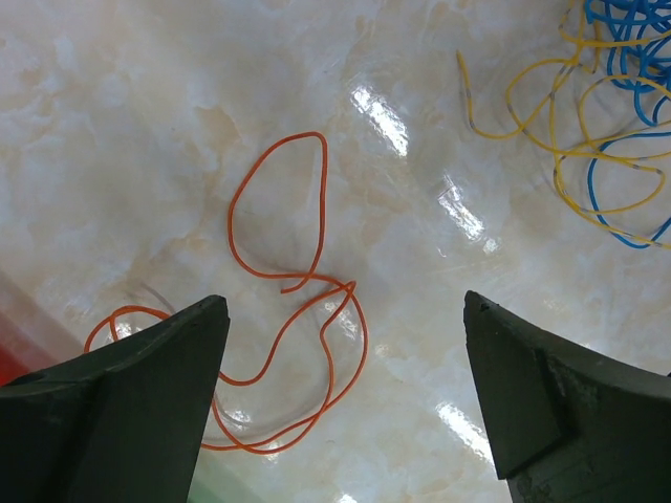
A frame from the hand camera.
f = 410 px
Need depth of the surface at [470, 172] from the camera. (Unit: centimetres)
20.1 cm

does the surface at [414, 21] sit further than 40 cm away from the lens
no

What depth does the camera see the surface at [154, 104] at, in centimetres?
17.3 cm

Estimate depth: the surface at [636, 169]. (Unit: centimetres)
21.5 cm

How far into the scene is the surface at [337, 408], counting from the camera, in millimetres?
216 mm

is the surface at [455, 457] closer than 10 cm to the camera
no

